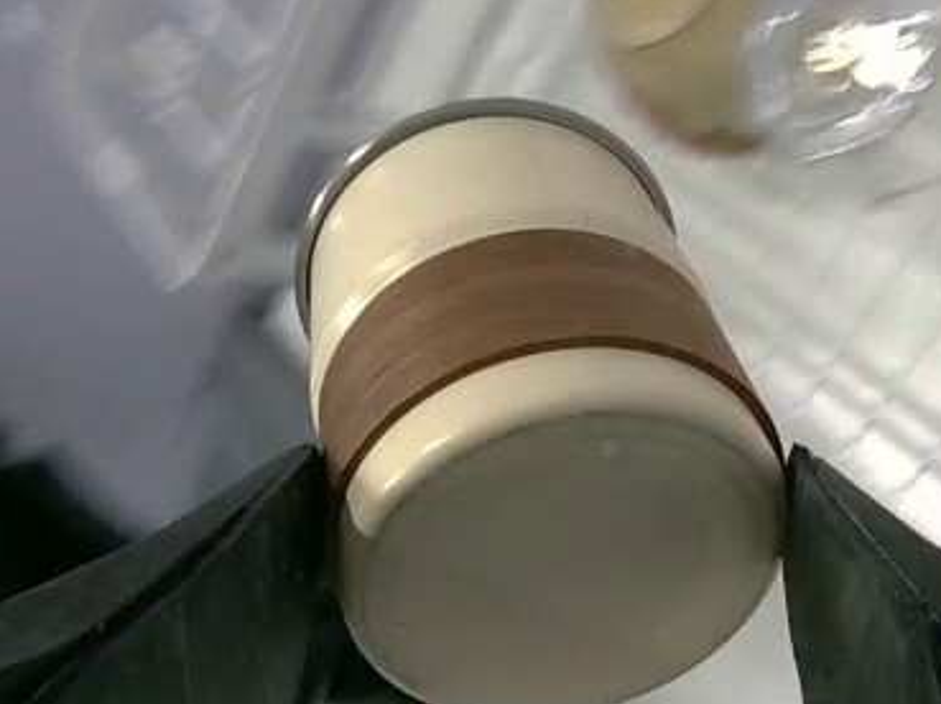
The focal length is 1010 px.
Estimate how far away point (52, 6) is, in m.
0.555
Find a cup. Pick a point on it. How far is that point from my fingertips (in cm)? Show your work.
Where the fingertips would meet: at (553, 476), depth: about 14.9 cm
Cup: at (518, 381), depth: about 12.5 cm
Forward = object depth - fingertip depth = 12.5 - 14.9 = -2.4 cm
Right of the fingertips: about -0.3 cm
Down from the fingertips: about -1.5 cm
Distance = sqrt(forward^2 + right^2 + down^2) = sqrt((-2.4)^2 + (-0.3)^2 + (-1.5)^2) = 2.8 cm
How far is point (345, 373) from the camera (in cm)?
14.1
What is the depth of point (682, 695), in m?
0.467
